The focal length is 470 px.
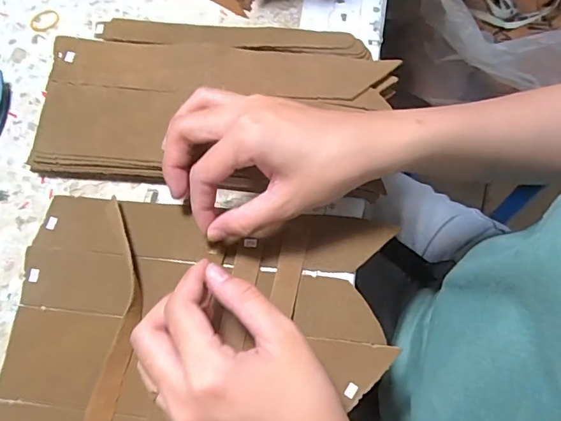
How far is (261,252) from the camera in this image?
310mm

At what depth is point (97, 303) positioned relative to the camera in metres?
0.301

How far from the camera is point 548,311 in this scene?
0.217 metres

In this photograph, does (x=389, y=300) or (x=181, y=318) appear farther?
(x=389, y=300)

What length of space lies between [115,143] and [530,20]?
1.981ft

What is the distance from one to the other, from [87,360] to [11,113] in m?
0.194

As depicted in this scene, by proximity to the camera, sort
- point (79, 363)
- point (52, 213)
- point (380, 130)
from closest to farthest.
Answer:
point (380, 130)
point (79, 363)
point (52, 213)

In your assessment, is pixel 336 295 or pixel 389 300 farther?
pixel 389 300

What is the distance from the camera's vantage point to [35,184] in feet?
1.086

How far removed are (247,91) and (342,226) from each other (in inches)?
4.58

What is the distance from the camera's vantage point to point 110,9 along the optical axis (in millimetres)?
383

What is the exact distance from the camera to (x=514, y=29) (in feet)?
2.133

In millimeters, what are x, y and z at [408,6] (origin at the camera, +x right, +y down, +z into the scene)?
(163, -260, 598)

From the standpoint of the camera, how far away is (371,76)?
336 mm

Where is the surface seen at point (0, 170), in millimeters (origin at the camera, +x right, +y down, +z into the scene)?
(-199, -28, 334)

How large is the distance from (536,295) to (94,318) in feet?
0.832

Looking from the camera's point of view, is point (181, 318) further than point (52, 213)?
No

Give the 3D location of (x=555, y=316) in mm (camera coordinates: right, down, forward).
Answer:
(125, 48, 212)

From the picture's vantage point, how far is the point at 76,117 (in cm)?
32.1

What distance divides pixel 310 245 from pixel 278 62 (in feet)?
0.445

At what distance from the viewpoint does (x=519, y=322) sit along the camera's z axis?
0.243 metres

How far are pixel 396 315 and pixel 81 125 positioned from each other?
0.348 metres

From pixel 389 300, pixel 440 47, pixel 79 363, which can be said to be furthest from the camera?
pixel 440 47
